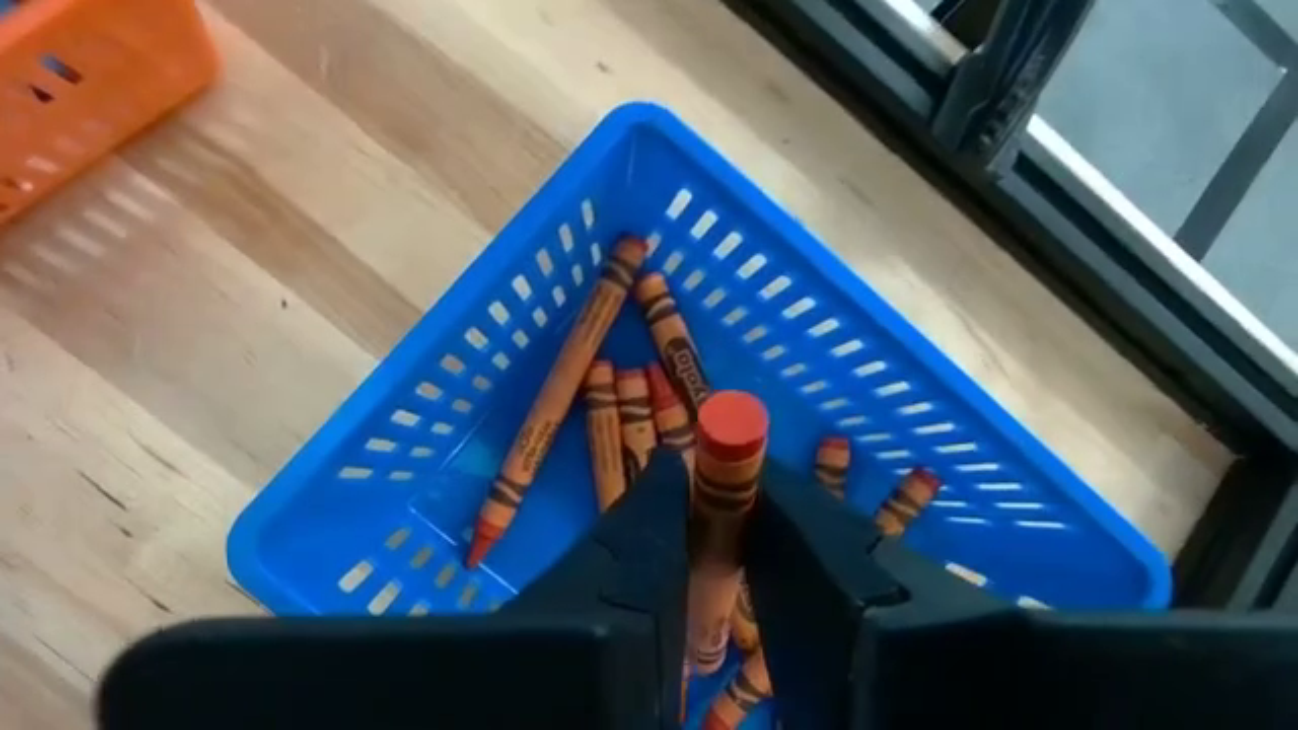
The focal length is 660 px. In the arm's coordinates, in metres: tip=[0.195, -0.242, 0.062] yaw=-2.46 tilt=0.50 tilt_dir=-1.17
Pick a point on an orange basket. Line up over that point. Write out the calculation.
Orange basket: at (106, 59)
Going straight down, the gripper lands at: (663, 462)
Gap right in the image ≈ -0.121 m
Gap up in the image ≈ 0.083 m
Image right, in the arm's axes = (cos(yaw), sin(yaw)) = (cos(-2.46), sin(-2.46)) = (-0.777, -0.630)
Image up, in the arm's axes = (-sin(yaw), cos(yaw)) = (0.630, -0.777)
Move = gap right · image right + gap up · image up = -0.121 · (-0.777, -0.630) + 0.083 · (0.630, -0.777) = (0.146, 0.012) m
Target = tip + move = (0.195, -0.242) + (0.146, 0.012) = (0.341, -0.230) m
Length of the move = √(0.146² + 0.012²) = 0.146 m
Already lined up (within 0.02 m)? 0.146 ≥ 0.02, so no
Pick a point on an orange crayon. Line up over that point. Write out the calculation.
Orange crayon: at (670, 331)
Going straight down, the gripper lands at: (663, 462)
Gap right in the image ≈ 0.001 m
Gap up in the image ≈ 0.034 m
Image right, in the arm's axes = (cos(yaw), sin(yaw)) = (cos(-2.46), sin(-2.46)) = (-0.777, -0.630)
Image up, in the arm's axes = (-sin(yaw), cos(yaw)) = (0.630, -0.777)
Move = gap right · image right + gap up · image up = 0.001 · (-0.777, -0.630) + 0.034 · (0.630, -0.777) = (0.021, -0.027) m
Target = tip + move = (0.195, -0.242) + (0.021, -0.027) = (0.216, -0.269) m
Length of the move = √(0.021² + (-0.027)²) = 0.034 m
Already lined up (within 0.02 m)? 0.034 ≥ 0.02, so no
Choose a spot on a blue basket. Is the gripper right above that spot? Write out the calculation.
Blue basket: at (349, 538)
Going straight down, the gripper lands at: (663, 462)
Gap right in the image ≈ -0.070 m
Gap up in the image ≈ -0.015 m
Image right, in the arm's axes = (cos(yaw), sin(yaw)) = (cos(-2.46), sin(-2.46)) = (-0.777, -0.630)
Image up, in the arm's axes = (-sin(yaw), cos(yaw)) = (0.630, -0.777)
Move = gap right · image right + gap up · image up = -0.070 · (-0.777, -0.630) + (-0.015) · (0.630, -0.777) = (0.045, 0.056) m
Target = tip + move = (0.195, -0.242) + (0.045, 0.056) = (0.240, -0.186) m
Length of the move = √(0.045² + 0.056²) = 0.072 m
Lined up (within 0.02 m)? 0.072 ≥ 0.02, so no
